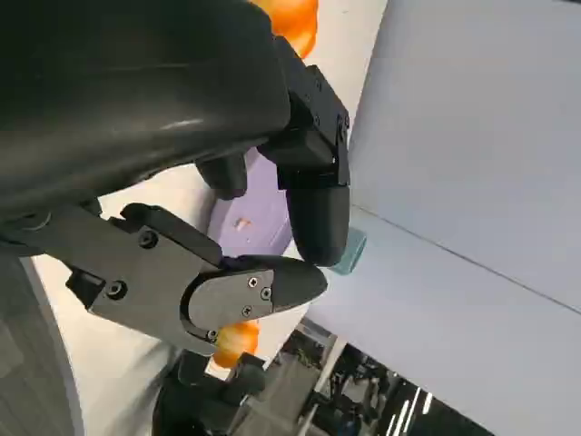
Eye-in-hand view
Which is nearer in depth, the spot at (x=525, y=185) or the plate @ (x=250, y=222)? Format: JSON
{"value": "plate @ (x=250, y=222)"}

In terms of depth, which comes first from the camera: the spot at (x=359, y=39) or the spot at (x=359, y=331)? Format: JSON
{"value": "spot at (x=359, y=39)"}

Given the spot at (x=535, y=48) and the spot at (x=186, y=193), return the one closer to the camera. Format: JSON
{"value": "spot at (x=186, y=193)"}

Give me the depth of the spot at (x=88, y=371). I need it in inches. Format: JSON
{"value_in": 11.1}

How far does the spot at (x=428, y=412) lie from the point of view of this shot? I need it in inches. Format: JSON
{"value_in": 106.5}

